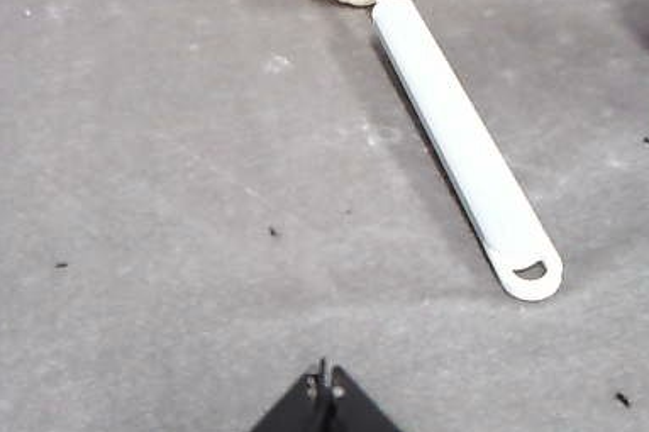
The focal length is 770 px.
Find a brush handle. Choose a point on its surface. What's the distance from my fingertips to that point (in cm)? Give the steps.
Where the fingertips would meet: pixel (324, 393), depth ≈ 13.3 cm
Brush handle: pixel (517, 244), depth ≈ 24.0 cm
Ahead = object depth − fingertip depth = 24.0 − 13.3 = 10.7 cm
Right of the fingertips ≈ 6.0 cm
Down from the fingertips ≈ -2.5 cm
Distance = √(ahead² + right² + down²) = √(10.7² + 6.0² + (-2.5)²) = 12.5 cm
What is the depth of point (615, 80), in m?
0.319
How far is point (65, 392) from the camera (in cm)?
22.2
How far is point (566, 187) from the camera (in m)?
0.273
